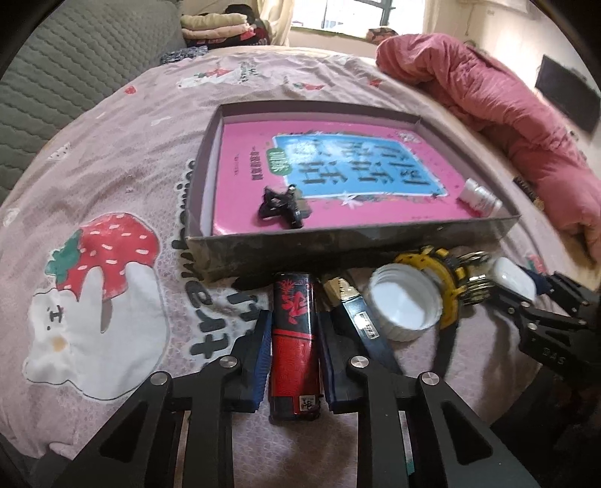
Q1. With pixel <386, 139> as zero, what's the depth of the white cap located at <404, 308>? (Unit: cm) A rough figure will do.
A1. roughly -13 cm

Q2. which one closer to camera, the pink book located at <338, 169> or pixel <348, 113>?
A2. the pink book located at <338, 169>

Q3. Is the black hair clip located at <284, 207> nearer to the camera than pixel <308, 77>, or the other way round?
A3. the black hair clip located at <284, 207>

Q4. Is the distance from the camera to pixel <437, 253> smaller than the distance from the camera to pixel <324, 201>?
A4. yep

